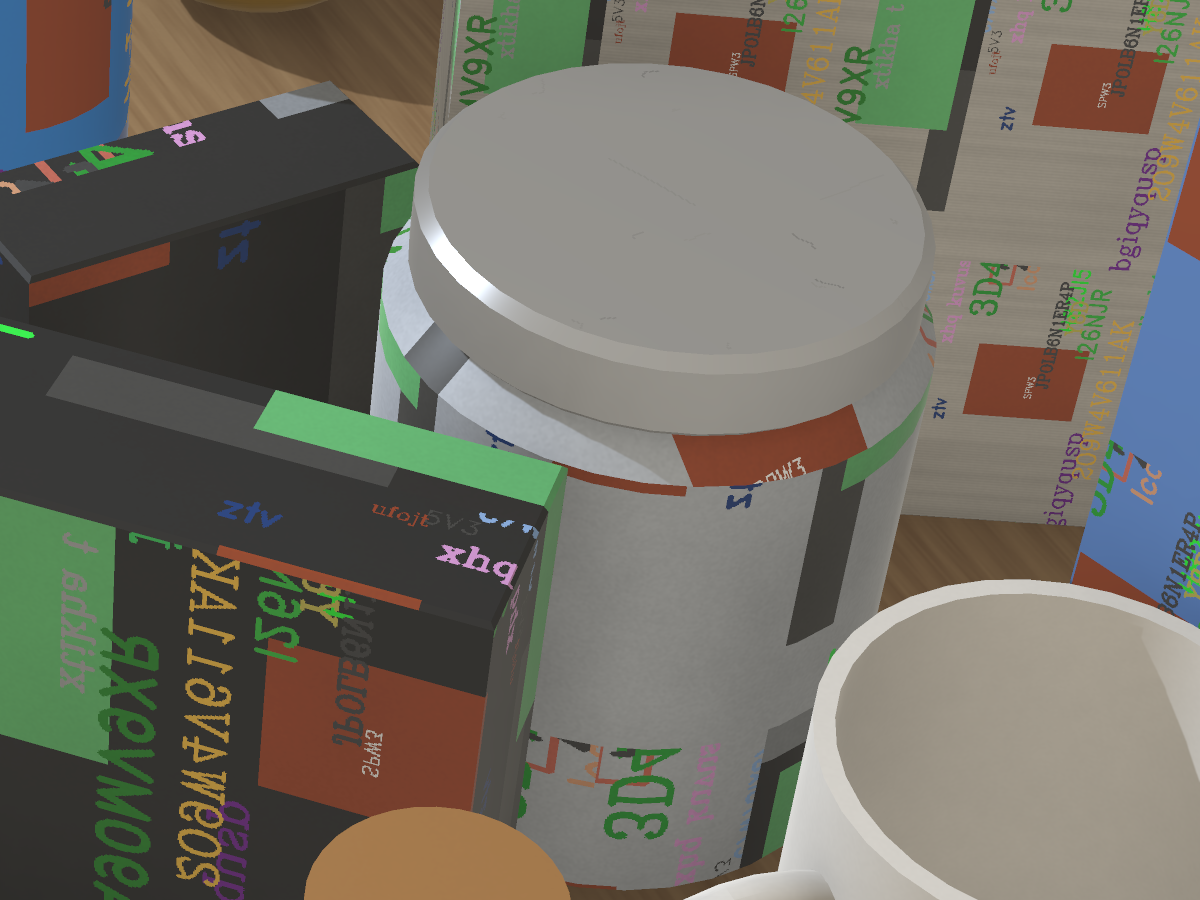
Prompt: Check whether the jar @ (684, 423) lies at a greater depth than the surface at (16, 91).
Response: no

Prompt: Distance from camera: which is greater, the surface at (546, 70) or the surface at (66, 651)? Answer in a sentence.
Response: In terms of distance to the camera, between the surface at (546, 70) and the surface at (66, 651) the larger belongs to the surface at (546, 70).

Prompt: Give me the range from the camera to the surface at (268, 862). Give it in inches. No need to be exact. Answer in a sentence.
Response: The surface at (268, 862) is at a depth of 19 inches.

